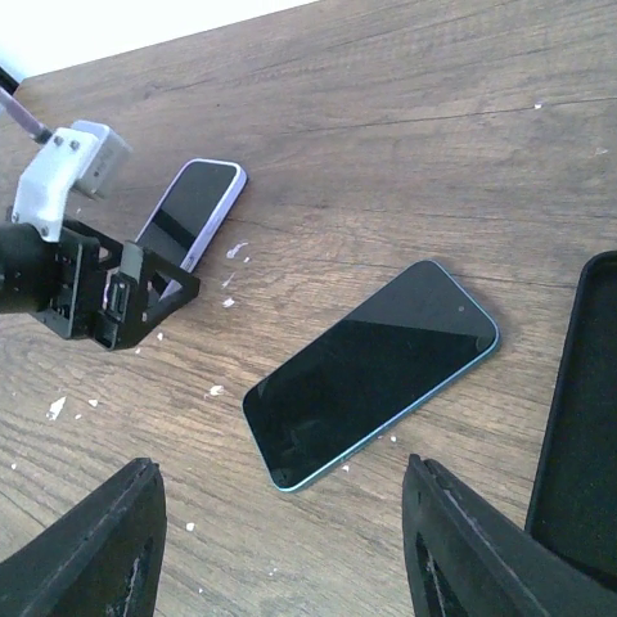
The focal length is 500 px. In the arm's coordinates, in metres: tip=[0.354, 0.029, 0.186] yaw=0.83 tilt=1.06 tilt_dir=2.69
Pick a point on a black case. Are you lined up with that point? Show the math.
Black case: at (608, 510)
Spot straight below the gripper: (456, 561)
Gap right in the picture ≈ 0.065 m
Gap up in the picture ≈ 0.016 m
Picture right, in the arm's axes = (cos(yaw), sin(yaw)) = (cos(0.83), sin(0.83)) = (0.675, 0.738)
Picture up, in the arm's axes = (-sin(yaw), cos(yaw)) = (-0.738, 0.675)
Move = gap right · picture right + gap up · picture up = 0.065 · (0.675, 0.738) + 0.016 · (-0.738, 0.675) = (0.032, 0.059) m
Target = tip + move = (0.354, 0.029) + (0.032, 0.059) = (0.386, 0.088) m
Distance to move = √(0.032² + 0.059²) = 0.067 m
Lined up (within 0.02 m)? 0.067 ≥ 0.02, so no
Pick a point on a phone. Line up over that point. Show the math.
Phone: at (420, 333)
Spot straight below the gripper: (456, 561)
Gap right in the picture ≈ 0.002 m
Gap up in the picture ≈ 0.112 m
Picture right, in the arm's axes = (cos(yaw), sin(yaw)) = (cos(0.83), sin(0.83)) = (0.675, 0.738)
Picture up, in the arm's axes = (-sin(yaw), cos(yaw)) = (-0.738, 0.675)
Move = gap right · picture right + gap up · picture up = 0.002 · (0.675, 0.738) + 0.112 · (-0.738, 0.675) = (-0.081, 0.077) m
Target = tip + move = (0.354, 0.029) + (-0.081, 0.077) = (0.273, 0.106) m
Distance to move = √((-0.081)² + 0.077²) = 0.112 m
Already lined up (within 0.02 m)? 0.112 ≥ 0.02, so no
